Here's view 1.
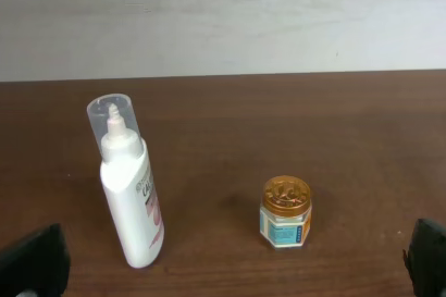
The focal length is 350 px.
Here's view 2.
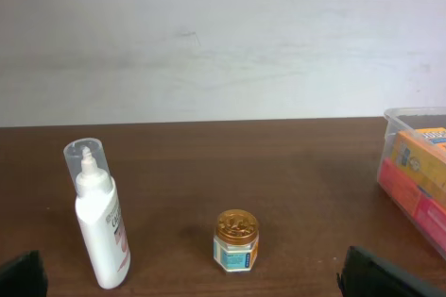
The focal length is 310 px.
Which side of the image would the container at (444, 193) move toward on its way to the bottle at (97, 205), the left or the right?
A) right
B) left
B)

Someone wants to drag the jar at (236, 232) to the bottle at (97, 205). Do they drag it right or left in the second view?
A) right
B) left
B)

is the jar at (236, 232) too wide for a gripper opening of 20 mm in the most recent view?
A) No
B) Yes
B)

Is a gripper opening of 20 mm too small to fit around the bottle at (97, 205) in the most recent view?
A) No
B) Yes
B)

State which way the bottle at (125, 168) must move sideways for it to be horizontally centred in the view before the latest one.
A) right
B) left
A)

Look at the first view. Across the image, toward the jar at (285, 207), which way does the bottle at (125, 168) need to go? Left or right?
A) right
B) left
A)

